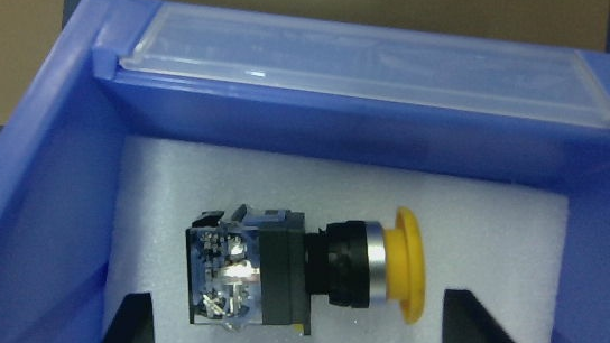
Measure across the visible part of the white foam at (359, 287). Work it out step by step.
Actual span: about 17.2 cm
Edge pixels: (111, 258), (553, 310)
Span in the image = sqrt((553 - 111)^2 + (310 - 258)^2) = 445 px
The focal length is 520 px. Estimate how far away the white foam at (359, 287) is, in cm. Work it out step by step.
Distance = focal length * actual span / span in the image = 520 * 17.2 / 445 = 20.1 cm
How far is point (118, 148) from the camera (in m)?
0.202
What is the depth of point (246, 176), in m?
0.205
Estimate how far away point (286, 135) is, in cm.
19.1
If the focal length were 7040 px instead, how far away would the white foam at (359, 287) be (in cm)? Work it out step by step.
Distance = focal length * actual span / span in the image = 7040 * 17.2 / 445 = 272.1 cm
